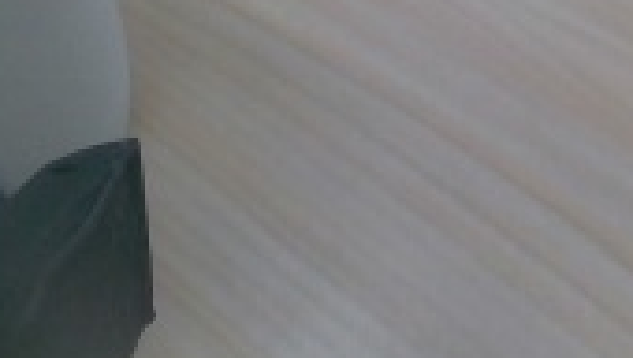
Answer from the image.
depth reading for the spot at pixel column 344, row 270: 20.2 cm
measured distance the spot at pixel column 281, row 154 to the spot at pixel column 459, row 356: 7.2 cm
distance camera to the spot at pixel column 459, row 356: 18.9 cm
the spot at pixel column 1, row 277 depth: 7.2 cm
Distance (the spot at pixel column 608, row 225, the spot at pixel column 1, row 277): 17.2 cm
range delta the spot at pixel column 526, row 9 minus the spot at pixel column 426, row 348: 6.3 cm
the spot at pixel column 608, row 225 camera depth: 20.8 cm
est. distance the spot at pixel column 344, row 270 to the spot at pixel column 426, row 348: 2.8 cm
